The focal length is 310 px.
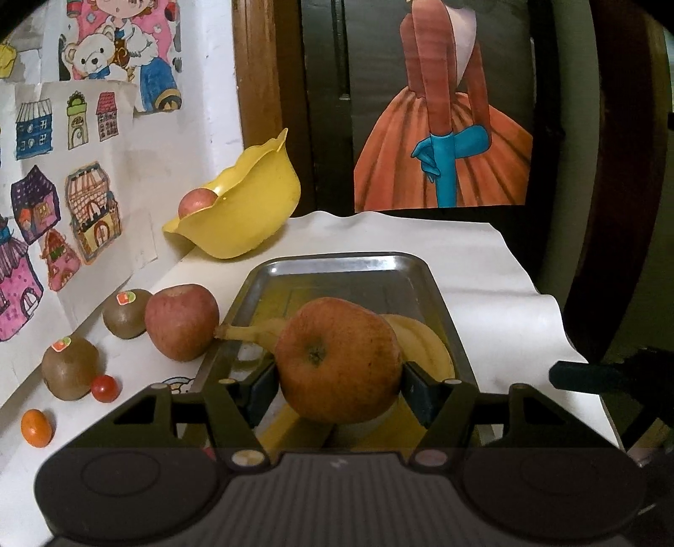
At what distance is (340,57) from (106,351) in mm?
753

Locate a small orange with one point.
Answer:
[37, 427]

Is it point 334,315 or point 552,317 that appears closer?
point 334,315

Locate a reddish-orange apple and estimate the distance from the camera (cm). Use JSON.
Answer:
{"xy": [339, 359], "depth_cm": 12.6}

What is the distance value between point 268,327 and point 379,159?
0.65 metres

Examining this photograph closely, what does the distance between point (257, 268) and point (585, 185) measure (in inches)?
38.40

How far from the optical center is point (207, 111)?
47.3cm

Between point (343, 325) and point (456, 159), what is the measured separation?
0.81 m

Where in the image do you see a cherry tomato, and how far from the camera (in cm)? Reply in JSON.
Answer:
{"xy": [104, 387], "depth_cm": 19.6}

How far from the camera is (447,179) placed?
804 millimetres

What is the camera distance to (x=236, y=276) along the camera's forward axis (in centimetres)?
38.1

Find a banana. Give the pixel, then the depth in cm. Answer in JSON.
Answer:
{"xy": [421, 341], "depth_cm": 21.4}

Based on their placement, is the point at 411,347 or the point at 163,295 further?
the point at 163,295

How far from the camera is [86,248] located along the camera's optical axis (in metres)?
0.25

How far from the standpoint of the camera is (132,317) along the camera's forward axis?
26.5 centimetres

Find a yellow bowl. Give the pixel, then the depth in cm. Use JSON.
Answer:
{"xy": [248, 202], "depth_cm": 34.2}

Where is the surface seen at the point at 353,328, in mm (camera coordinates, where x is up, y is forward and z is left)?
(-16, 134, -6)

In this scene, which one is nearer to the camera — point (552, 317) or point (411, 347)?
point (411, 347)

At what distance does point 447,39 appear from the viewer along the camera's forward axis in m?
0.59

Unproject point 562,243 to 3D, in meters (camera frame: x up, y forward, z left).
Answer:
(0.163, 0.870, -0.771)

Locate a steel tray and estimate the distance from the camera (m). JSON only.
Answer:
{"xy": [337, 265], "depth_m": 0.370}

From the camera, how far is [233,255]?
40.3 centimetres

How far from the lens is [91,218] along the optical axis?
0.842ft
